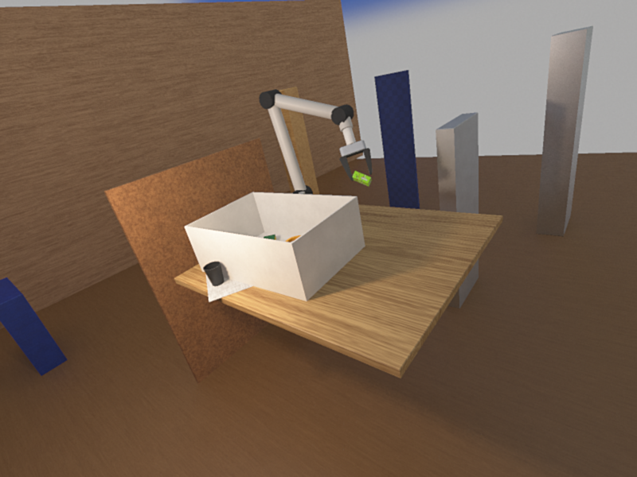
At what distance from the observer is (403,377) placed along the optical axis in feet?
5.854

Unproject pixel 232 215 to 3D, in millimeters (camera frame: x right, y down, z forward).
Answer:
(-401, -106, 1605)

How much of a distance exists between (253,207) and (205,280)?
451mm

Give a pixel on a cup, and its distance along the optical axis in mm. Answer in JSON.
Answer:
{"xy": [214, 273], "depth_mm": 1332}

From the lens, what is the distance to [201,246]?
1.412 metres

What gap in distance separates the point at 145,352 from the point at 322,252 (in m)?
1.882

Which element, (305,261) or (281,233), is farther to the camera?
(281,233)

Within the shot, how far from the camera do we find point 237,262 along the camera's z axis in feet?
4.266

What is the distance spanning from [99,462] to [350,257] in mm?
1629

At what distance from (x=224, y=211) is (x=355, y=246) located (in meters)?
0.630

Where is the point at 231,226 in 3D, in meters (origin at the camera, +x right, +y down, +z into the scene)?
(-0.408, -0.054, 1.604)

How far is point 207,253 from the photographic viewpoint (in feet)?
4.620

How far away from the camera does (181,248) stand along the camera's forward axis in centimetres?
184.0

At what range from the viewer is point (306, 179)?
9.504ft

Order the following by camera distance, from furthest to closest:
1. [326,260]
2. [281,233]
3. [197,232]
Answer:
[281,233] → [197,232] → [326,260]

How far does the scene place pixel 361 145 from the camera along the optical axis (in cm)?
151.9

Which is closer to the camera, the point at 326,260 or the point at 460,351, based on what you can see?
the point at 326,260

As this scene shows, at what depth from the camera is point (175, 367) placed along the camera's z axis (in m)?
2.200
